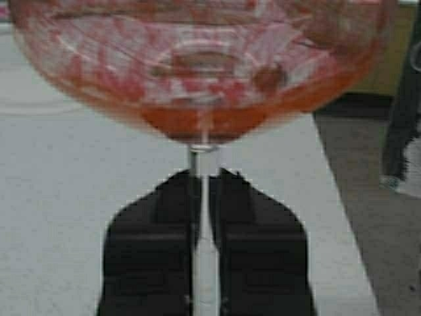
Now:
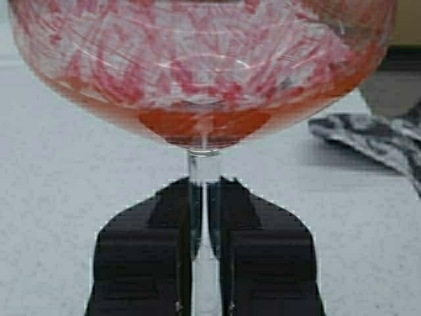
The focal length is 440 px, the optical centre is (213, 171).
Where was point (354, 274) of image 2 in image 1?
out of view
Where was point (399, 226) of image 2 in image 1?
[346, 290]
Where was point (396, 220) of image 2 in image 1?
[345, 285]
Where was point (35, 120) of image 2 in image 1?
[55, 176]
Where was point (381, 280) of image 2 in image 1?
out of view
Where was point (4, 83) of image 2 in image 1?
[26, 137]
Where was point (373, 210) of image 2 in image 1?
[328, 276]
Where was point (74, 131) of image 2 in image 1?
[89, 189]
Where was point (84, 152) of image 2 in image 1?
[97, 209]
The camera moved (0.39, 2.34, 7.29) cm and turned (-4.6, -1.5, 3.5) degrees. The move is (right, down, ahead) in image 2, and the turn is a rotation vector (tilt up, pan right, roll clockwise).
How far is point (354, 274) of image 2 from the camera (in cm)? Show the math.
In image 1: out of view, so can't triangulate
Depth ≈ 21.8 cm
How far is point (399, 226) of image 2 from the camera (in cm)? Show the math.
In image 1: (346, 290)
Lens distortion: small
With the camera's turn undone = (346, 290) rotated by (4.6, 1.5, -3.5) degrees = (362, 245)
Shift in x = 362 - 399 = -37 px
Pixels from centre = 362 - 213 = 149 px
Depth = (focal length × move right - pixels from centre × move ahead) / shift = (440 × 0.39 - 149 × 7.29) / (-37) = (171.6 - 1086.21) / (-37) = -914.61 / (-37) = 24.7 cm
